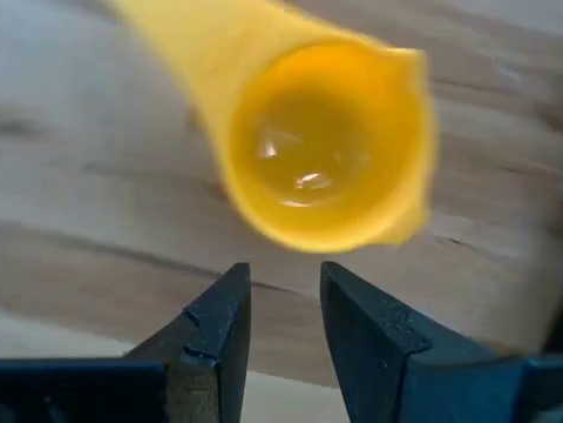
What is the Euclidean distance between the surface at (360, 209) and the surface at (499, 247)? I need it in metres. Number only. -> 0.09
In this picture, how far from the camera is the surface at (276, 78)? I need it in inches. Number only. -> 5
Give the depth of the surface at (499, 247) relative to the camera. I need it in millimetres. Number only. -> 193
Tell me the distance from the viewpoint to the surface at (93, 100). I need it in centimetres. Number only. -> 15
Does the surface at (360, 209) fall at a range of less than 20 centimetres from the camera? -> yep
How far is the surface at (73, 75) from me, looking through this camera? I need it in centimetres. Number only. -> 15
